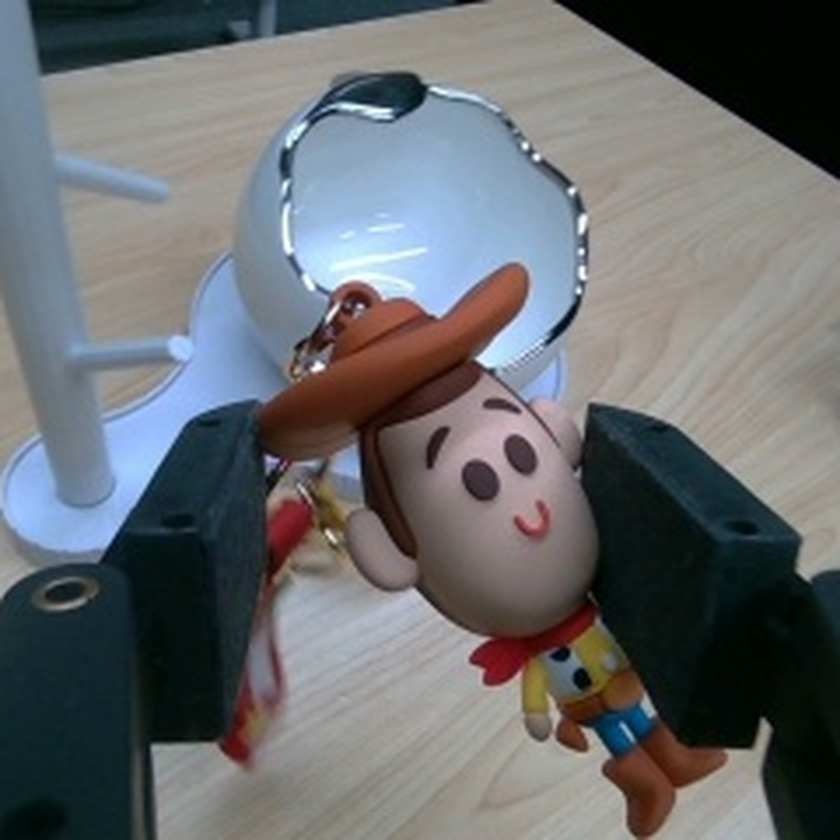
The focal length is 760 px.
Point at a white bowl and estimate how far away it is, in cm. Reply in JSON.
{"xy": [404, 197], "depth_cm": 34.4}
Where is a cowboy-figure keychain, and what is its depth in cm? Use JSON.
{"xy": [470, 530], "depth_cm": 9.3}
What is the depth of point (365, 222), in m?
0.34
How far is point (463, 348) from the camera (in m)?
0.10
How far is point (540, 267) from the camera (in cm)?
31.2
